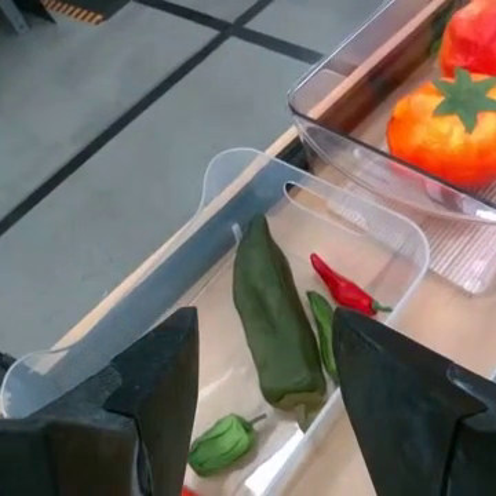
[request] In Hebrew reading order, which of the orange toy pepper at 458,124 or the green pepper at 225,442 would be read last?
[reply] the green pepper
[request] To decrease the gap between the orange toy pepper at 458,124 and the green pepper at 225,442 by moving only the orange toy pepper at 458,124, do I sweep it right or left in the image?
[reply] left
[request] If this photo were flipped upside down, would the green pepper at 225,442 appear below the orange toy pepper at 458,124?
[reply] no
